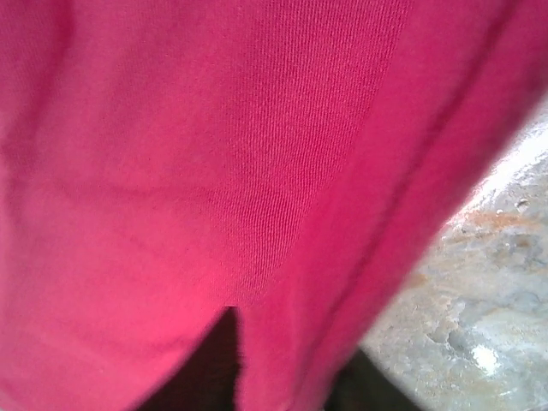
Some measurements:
From the viewpoint of this photo, the spot at (296, 123) is 13.4 centimetres away.
The vector from the spot at (510, 266) to the spot at (428, 146) has a length of 6.5 centimetres.
In the real scene, the spot at (93, 45) and the spot at (456, 59) are separated by 13.9 centimetres, point to point.
Measured in 3D, the distance from the spot at (296, 123) to the spot at (248, 231) is 5.6 centimetres.
Looking through the camera, the spot at (93, 45) is about 13.7 centimetres away.
The spot at (510, 266) has a depth from the camera of 14.0 centimetres.
From the lens, the spot at (169, 64) is about 13.6 centimetres away.
From the viewpoint of this photo, the spot at (456, 59) is 11.3 centimetres away.
